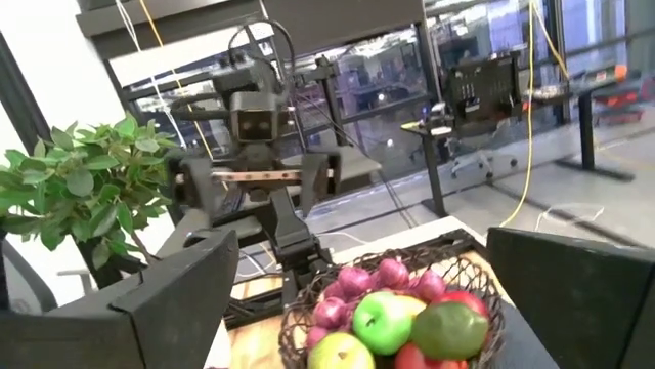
**Question:** If I wanted my jaws lined up with the green avocado at (448, 327), how far would I slide sideways? Roughly is fine. Tell me briefly.
**Answer:** About 11 centimetres to the right, I think.

**Question:** Forward distance along the approach axis, fingertips to the green avocado at (448, 327)? Roughly is fine. Tell me briefly.
**Answer:** About 18 centimetres.

